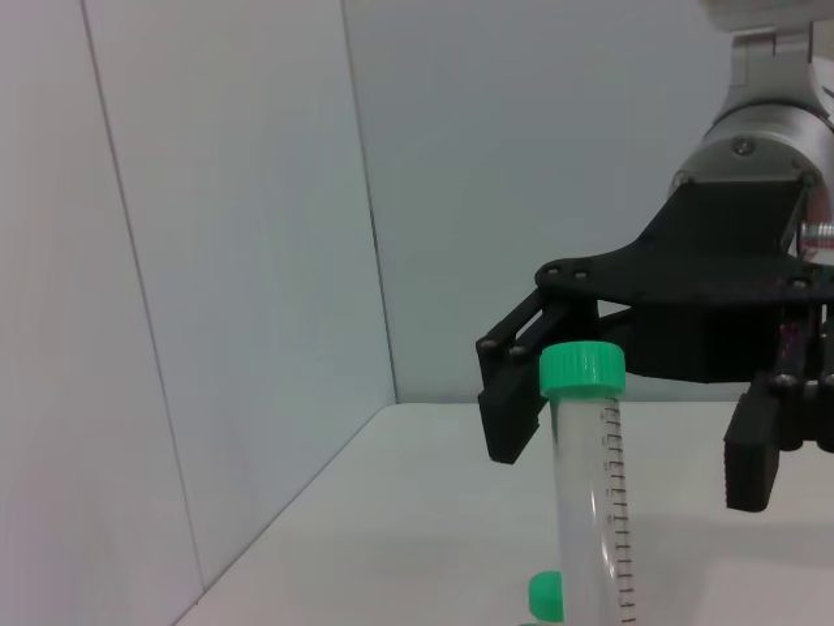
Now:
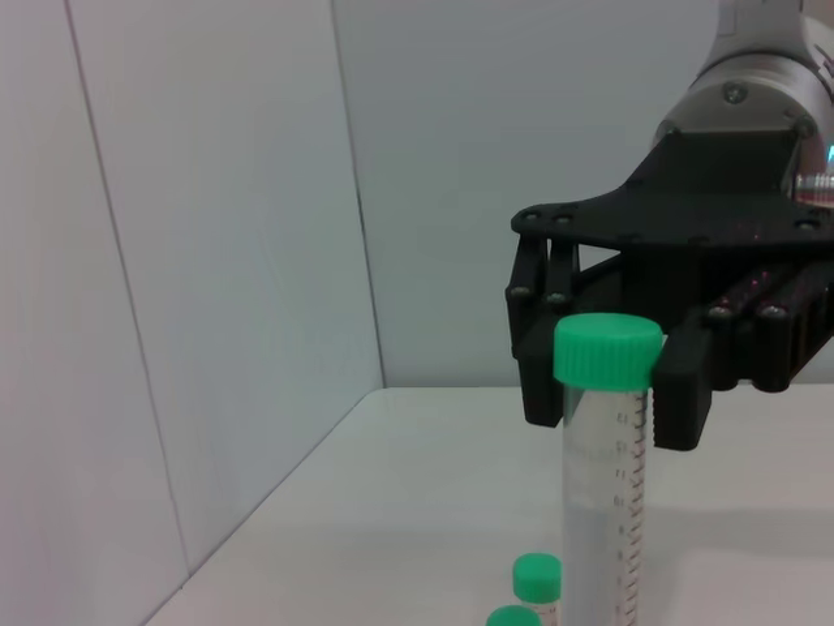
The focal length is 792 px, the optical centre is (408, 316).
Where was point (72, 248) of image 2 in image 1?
[90, 266]
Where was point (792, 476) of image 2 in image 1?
[809, 492]
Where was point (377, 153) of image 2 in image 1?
[390, 169]
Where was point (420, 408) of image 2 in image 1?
[433, 423]
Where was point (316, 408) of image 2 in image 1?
[329, 423]
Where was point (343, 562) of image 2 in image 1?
[357, 578]
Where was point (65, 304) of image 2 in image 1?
[84, 322]
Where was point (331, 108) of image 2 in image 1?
[345, 126]
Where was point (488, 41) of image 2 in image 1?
[499, 58]
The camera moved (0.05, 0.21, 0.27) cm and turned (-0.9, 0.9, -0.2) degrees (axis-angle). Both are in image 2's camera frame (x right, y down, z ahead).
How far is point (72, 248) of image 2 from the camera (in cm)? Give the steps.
In image 1: (90, 266)
Lens distortion: small
Corrected for the turn = (90, 266) rotated by (0.9, -0.9, 0.2) degrees = (75, 252)
Disparity in y = 252 - 248 = 4 px, too small to triangulate
Depth ≈ 44.5 cm
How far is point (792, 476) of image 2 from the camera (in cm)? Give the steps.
In image 1: (809, 492)
Lens distortion: small
Corrected for the turn = (809, 492) rotated by (0.9, -0.9, 0.2) degrees = (792, 479)
Disparity in y = 479 - 476 = 3 px, too small to triangulate
Depth ≈ 58.9 cm
